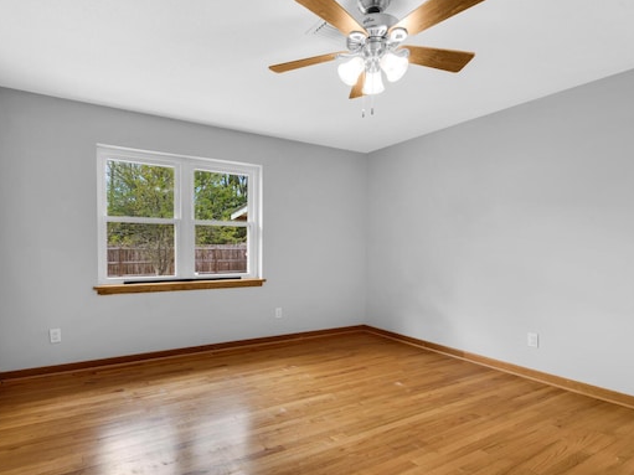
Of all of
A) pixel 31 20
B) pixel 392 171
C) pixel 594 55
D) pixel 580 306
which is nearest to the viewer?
pixel 31 20

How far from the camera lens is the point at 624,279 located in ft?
9.54

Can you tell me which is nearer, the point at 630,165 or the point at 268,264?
the point at 630,165

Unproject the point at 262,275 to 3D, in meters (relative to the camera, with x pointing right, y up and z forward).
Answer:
(-0.65, -0.45, 4.39)

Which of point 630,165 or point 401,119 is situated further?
point 401,119

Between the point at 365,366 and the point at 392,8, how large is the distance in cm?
299

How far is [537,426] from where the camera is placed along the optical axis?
2.52m

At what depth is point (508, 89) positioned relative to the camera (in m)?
3.18

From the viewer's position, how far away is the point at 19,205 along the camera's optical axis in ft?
9.96

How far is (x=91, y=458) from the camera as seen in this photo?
198cm

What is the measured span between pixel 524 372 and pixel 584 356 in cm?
52

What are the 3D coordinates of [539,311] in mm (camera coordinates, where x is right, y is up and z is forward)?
(1940, -650, 3394)

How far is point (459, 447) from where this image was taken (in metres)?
2.23

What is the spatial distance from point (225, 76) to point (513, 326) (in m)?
3.34

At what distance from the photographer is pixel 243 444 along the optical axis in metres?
2.16

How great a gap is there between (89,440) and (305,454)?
1277 millimetres

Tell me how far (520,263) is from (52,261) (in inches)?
165

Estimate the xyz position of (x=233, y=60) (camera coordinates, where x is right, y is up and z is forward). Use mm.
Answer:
(-582, 1235, 2563)

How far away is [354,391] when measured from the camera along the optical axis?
3.04 metres

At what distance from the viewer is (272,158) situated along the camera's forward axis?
14.6ft

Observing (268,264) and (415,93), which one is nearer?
(415,93)

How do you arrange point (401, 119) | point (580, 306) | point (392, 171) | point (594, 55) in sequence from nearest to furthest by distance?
point (594, 55)
point (580, 306)
point (401, 119)
point (392, 171)

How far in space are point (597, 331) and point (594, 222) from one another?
2.80 ft
